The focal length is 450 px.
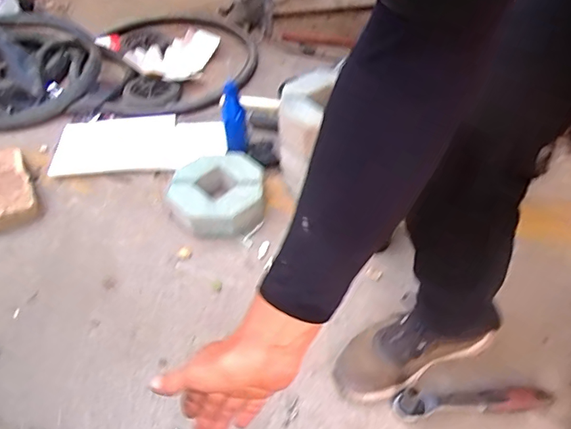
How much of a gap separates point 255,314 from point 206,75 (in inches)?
43.13

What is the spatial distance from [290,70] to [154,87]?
1.363ft

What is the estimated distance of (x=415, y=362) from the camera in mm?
685

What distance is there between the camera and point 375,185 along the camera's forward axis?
320mm

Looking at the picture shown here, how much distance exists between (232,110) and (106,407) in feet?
2.205

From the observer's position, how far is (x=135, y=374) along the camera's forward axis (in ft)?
2.412

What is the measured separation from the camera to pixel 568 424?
2.259 ft

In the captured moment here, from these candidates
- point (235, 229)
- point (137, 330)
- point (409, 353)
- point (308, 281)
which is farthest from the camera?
point (235, 229)

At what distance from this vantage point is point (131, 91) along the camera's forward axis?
3.995ft

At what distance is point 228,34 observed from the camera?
144.9 centimetres

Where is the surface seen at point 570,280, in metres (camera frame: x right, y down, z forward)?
(0.514, 0.120, 0.847)

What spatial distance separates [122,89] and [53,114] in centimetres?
19.7

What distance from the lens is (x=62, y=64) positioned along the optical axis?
1.272 m

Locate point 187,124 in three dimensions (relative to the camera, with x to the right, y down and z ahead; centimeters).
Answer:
(-25.7, -23.4, 115.8)

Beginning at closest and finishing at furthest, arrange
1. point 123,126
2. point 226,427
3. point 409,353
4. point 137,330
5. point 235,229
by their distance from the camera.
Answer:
1. point 226,427
2. point 409,353
3. point 137,330
4. point 235,229
5. point 123,126

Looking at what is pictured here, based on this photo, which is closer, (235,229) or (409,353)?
(409,353)

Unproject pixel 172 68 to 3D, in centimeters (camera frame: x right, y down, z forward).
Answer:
(-33.3, -42.8, 130.0)

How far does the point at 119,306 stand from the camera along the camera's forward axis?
0.811 metres

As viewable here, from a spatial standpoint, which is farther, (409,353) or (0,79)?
(0,79)

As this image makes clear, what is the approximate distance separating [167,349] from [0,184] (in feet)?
1.780

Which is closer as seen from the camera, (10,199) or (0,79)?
(10,199)

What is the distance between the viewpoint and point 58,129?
3.630ft

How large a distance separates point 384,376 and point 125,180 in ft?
2.294
